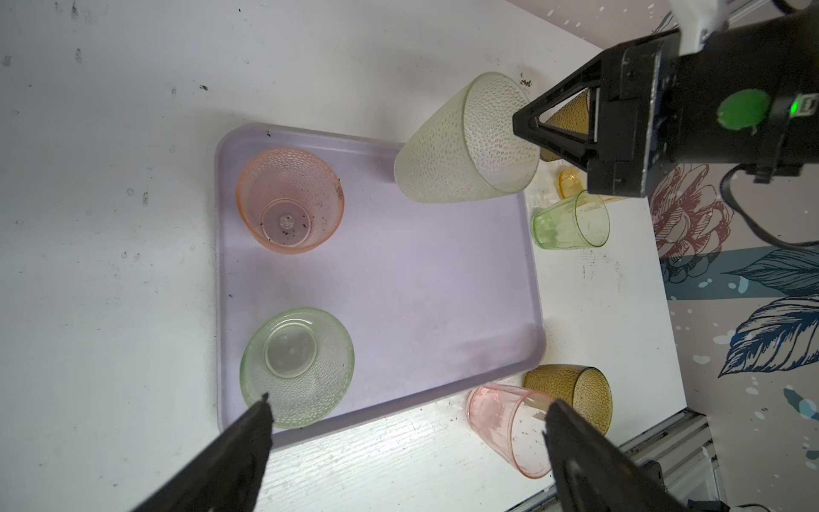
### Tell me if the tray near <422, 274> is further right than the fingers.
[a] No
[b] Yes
b

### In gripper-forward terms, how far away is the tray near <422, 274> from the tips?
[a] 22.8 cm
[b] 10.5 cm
a

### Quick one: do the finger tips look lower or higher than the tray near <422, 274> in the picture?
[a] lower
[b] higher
a

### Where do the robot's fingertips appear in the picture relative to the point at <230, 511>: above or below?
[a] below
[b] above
b

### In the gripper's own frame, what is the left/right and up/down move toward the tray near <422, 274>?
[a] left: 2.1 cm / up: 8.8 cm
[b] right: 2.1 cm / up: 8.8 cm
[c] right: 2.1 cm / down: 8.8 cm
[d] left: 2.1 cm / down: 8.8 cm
c

